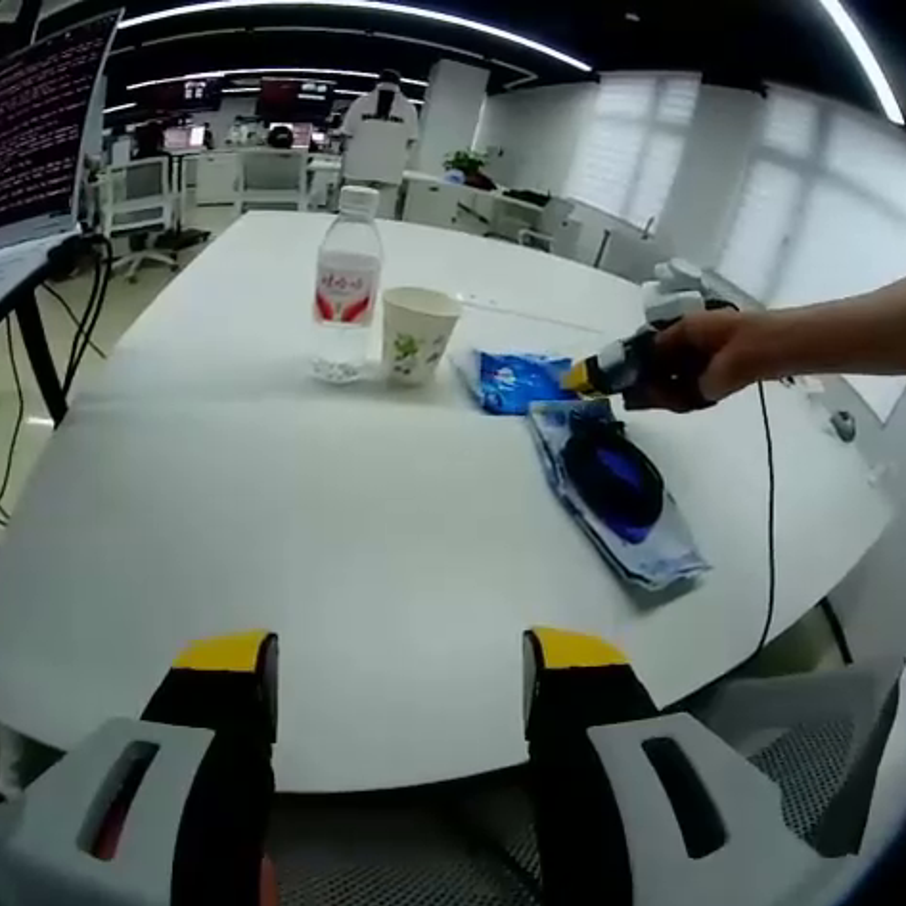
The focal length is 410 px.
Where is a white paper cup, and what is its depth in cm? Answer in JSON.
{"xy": [418, 317], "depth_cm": 33.3}
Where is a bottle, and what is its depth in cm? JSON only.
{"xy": [351, 253], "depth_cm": 29.1}
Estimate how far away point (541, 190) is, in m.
3.852
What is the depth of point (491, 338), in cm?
51.3
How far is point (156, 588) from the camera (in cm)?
20.1
